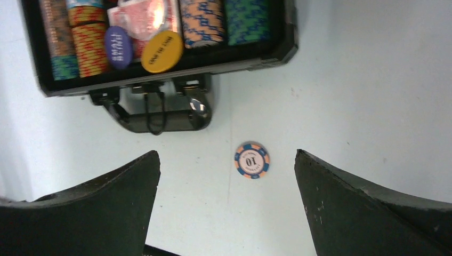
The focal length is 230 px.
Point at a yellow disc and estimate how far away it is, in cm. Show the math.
Location: (162, 52)
Edge pixels: (145, 69), (179, 36)
Size in the image = √((179 − 145)² + (69 − 36)²) = 47 px
Actual size ≈ 4.8 cm
Distance from the camera = focal length × actual size / size in the image = 230 × 4.8 / 47 = 23.5 cm
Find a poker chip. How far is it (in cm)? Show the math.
Location: (251, 157)
Edge pixels: (252, 142), (252, 178)
Size in the image = 178 − 142 = 36 px
Actual size ≈ 4.1 cm
Distance from the camera = focal length × actual size / size in the image = 230 × 4.1 / 36 = 26.2 cm
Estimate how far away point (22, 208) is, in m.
0.050
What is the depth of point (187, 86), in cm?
22.6
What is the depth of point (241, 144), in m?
0.260
